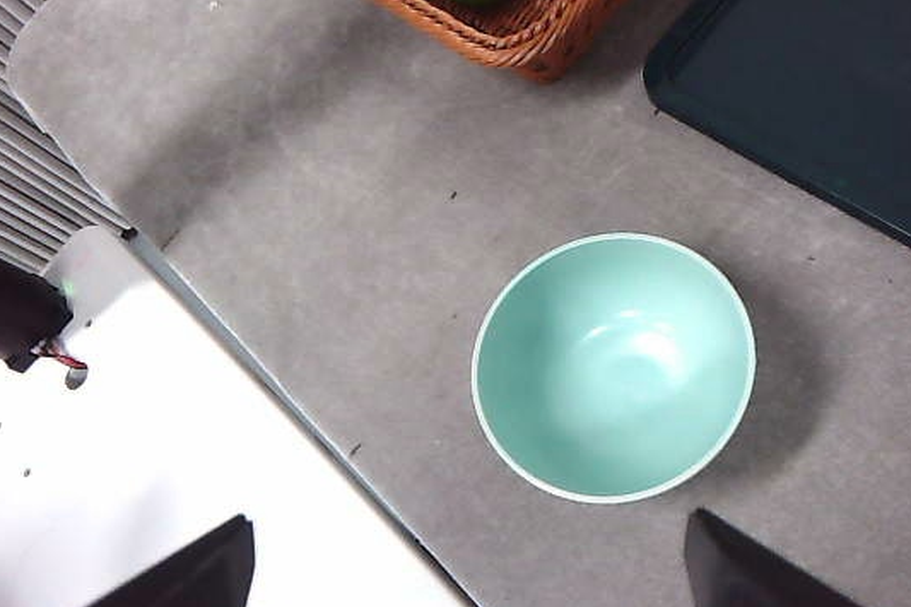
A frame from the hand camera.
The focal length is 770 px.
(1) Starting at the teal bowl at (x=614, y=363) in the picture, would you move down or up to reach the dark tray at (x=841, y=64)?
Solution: up
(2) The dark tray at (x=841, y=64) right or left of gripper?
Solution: right
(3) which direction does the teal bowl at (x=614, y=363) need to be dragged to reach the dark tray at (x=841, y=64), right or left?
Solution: right
